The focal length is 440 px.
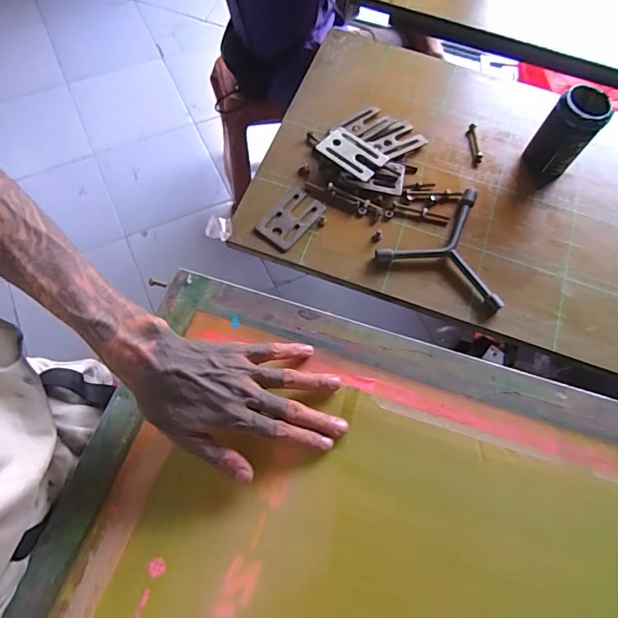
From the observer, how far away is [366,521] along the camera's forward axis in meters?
0.387

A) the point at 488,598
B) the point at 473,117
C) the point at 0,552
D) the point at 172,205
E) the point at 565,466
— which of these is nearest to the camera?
the point at 0,552

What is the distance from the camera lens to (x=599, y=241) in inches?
21.18

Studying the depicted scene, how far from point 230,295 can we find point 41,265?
174 millimetres

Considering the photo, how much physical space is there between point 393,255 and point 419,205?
3.28 inches

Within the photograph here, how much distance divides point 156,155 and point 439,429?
1.617 metres

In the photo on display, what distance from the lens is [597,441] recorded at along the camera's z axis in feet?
1.310

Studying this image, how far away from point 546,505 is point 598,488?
50mm

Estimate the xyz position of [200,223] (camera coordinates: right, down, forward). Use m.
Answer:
(-0.375, -0.299, 1.558)

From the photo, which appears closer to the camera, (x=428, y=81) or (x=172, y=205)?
(x=428, y=81)

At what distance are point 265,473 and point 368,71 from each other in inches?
22.04

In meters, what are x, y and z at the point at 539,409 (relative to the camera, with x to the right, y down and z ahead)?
(0.219, 0.095, 0.414)

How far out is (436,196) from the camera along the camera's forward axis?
0.550 meters

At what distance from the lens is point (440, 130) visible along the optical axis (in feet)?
1.984

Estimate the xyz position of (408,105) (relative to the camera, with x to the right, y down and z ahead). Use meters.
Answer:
(0.140, -0.286, 0.620)

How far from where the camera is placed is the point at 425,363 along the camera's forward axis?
436mm

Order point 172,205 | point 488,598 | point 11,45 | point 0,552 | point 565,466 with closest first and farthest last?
point 0,552 → point 488,598 → point 565,466 → point 172,205 → point 11,45

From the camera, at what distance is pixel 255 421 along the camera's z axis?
38.3 cm

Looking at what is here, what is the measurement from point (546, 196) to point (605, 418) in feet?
0.959

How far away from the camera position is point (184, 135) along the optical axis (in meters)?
1.716

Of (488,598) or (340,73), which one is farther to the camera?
(340,73)

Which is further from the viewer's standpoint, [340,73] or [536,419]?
[340,73]

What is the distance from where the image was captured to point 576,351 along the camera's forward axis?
19.21 inches
